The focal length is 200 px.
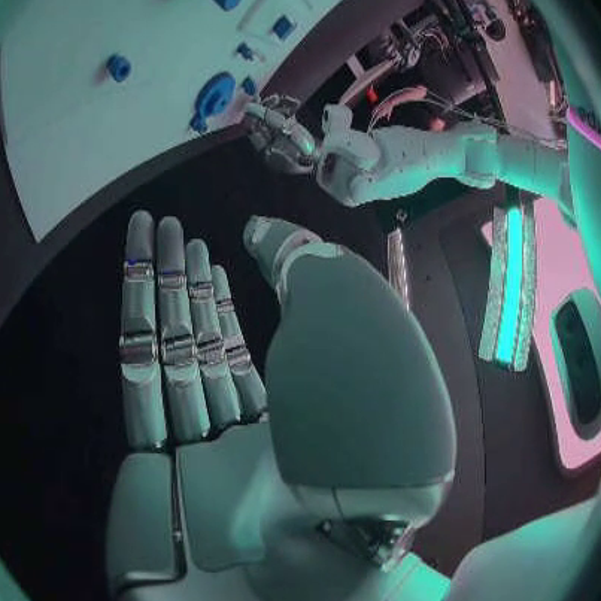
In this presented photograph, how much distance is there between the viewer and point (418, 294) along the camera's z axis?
1.779m

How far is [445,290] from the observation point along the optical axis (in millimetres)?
1599

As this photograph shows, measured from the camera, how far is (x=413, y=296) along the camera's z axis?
1.812 m

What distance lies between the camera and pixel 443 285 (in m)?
1.628

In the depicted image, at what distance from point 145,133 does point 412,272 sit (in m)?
2.258

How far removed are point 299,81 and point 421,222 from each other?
2.328 meters

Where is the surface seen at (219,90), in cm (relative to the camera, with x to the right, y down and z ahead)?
(-9.6, -21.8, 19.0)

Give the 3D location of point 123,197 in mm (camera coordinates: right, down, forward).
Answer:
(-255, -124, 205)

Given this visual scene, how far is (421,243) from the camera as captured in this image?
6.679 feet

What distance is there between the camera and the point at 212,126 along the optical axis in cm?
27.4

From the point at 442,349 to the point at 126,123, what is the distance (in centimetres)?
186.6

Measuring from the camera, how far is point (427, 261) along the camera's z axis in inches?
73.94

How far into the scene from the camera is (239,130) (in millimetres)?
396

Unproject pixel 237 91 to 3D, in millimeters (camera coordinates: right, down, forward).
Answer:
(-92, -270, 246)

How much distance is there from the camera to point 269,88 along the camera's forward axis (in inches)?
12.69
